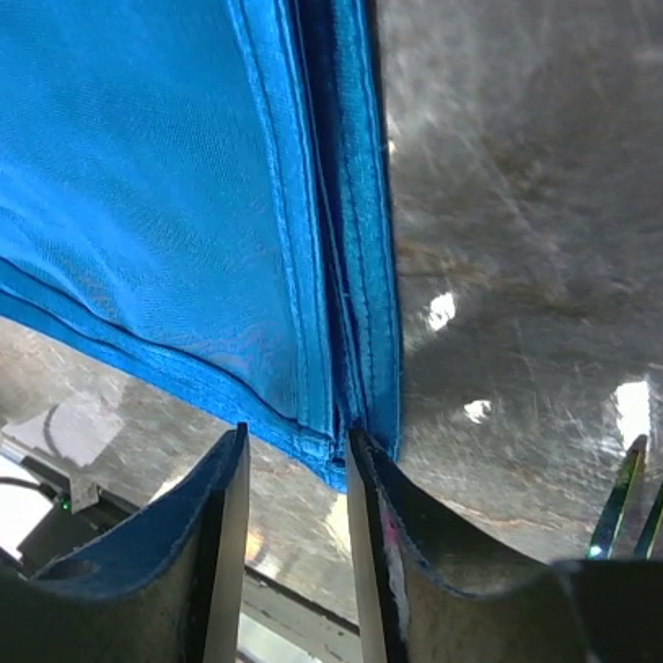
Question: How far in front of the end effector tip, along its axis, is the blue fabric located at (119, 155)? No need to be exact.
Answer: The blue fabric located at (119, 155) lies ahead of the gripper tips, along the gripper axis, by 3 centimeters.

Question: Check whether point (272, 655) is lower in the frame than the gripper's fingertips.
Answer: Yes.

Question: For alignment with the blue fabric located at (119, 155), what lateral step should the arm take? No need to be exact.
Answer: The off-center distance of the blue fabric located at (119, 155) from the gripper centerline is 3 centimeters left.

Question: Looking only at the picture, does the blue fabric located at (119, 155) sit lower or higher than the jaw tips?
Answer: In the picture, the blue fabric located at (119, 155) appears higher than the jaw tips.

